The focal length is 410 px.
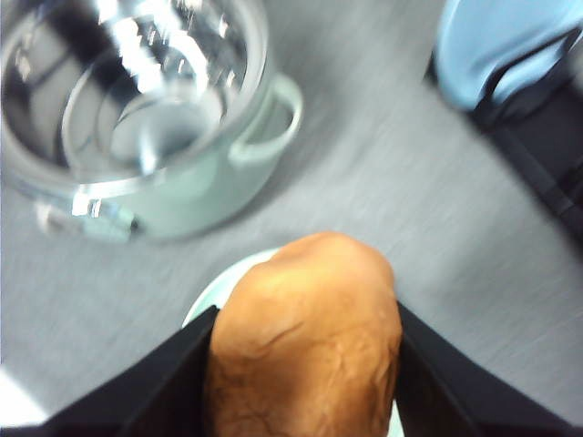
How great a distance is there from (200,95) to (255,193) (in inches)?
5.02

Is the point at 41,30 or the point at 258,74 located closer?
the point at 258,74

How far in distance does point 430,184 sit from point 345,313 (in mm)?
346

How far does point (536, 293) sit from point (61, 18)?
1.618ft

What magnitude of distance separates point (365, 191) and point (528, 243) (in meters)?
0.16

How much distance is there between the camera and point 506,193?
402 mm

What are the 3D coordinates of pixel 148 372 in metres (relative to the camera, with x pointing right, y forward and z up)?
(-0.031, 0.084, -0.031)

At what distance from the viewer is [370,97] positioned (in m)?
0.45

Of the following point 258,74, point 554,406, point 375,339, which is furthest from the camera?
point 554,406

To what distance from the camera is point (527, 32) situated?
39.1cm

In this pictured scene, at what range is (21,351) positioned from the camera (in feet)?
1.27

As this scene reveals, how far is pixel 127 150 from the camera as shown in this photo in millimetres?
412

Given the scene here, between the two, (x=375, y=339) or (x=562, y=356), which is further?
(x=562, y=356)

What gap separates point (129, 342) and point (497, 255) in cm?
35.0

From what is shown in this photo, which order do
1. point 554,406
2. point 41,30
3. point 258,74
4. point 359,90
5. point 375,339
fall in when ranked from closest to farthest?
point 375,339
point 258,74
point 554,406
point 41,30
point 359,90

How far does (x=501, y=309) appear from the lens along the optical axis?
36.9cm

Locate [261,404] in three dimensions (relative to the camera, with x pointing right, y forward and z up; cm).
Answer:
(-0.8, 8.5, -3.8)

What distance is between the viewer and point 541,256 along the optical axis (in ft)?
1.25

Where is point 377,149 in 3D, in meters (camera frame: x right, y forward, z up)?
(0.081, 0.427, 0.070)

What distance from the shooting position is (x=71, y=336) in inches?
15.26

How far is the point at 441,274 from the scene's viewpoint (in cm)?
38.2

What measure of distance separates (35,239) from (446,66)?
1.410 feet

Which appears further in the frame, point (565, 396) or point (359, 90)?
point (359, 90)
